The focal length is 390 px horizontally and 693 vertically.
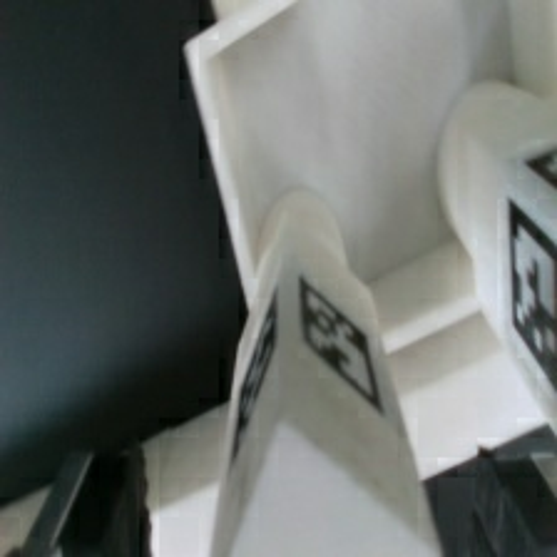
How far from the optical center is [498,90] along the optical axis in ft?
0.42

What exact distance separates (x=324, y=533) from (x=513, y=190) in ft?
0.22

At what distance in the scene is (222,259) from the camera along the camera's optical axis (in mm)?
153

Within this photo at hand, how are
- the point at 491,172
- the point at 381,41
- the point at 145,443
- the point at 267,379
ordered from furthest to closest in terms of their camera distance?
the point at 145,443
the point at 381,41
the point at 491,172
the point at 267,379

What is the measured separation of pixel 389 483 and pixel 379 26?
0.10m

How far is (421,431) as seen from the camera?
0.14 metres

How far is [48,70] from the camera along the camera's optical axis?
13.9 centimetres

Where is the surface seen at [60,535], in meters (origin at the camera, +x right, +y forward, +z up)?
(-0.037, 0.065, -0.024)

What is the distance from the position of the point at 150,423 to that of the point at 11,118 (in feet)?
0.28

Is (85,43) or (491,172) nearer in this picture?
(491,172)

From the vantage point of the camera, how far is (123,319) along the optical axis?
0.16 meters

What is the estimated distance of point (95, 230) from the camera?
0.15 m

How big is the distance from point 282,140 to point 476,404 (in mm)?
86

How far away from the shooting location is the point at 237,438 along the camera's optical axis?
88 mm

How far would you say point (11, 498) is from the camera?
178 mm

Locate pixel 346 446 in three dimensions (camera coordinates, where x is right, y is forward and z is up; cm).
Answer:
(1.1, 6.7, -1.7)

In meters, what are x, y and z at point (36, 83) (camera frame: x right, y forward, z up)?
(-0.088, 0.140, 0.038)

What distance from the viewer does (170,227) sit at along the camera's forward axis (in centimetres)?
15.1

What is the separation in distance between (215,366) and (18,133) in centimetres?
8.7

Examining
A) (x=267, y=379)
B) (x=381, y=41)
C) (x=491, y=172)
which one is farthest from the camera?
(x=381, y=41)

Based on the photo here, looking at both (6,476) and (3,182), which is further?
(6,476)

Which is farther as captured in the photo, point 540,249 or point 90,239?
point 90,239

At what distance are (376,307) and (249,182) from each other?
2.09 inches
